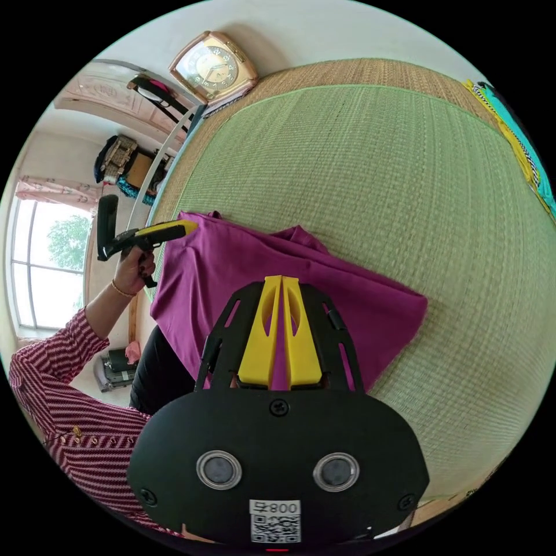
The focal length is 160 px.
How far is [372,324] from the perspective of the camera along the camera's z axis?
0.119 meters

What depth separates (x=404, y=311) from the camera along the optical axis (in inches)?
4.13

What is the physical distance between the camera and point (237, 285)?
19.7 cm

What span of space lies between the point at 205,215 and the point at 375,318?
0.277m

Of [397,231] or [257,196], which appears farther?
[257,196]

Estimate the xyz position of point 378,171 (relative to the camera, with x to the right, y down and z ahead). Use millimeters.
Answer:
(104, -114, 124)

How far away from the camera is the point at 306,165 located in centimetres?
16.8

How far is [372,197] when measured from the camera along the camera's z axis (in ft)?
0.420

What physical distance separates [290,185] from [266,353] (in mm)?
186

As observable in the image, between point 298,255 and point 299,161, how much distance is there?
12.9 centimetres

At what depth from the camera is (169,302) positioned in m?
0.274

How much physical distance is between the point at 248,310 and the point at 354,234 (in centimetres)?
11.7

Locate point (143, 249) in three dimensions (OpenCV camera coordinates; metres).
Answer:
(-0.217, -0.055, 0.209)

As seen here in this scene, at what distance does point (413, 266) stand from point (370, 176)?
9.8 centimetres

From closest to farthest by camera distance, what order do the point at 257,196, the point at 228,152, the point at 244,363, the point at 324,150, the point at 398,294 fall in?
the point at 244,363, the point at 398,294, the point at 324,150, the point at 257,196, the point at 228,152

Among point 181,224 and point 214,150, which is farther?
point 214,150

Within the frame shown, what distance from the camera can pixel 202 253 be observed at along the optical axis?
236 mm

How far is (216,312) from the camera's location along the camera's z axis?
21.3 cm

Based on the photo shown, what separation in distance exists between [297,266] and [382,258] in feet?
0.261

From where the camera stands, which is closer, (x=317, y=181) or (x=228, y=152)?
(x=317, y=181)

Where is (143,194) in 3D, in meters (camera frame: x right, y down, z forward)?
(-0.506, -0.337, 0.436)

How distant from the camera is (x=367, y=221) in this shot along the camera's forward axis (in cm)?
13.1

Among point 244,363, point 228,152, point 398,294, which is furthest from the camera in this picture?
point 228,152
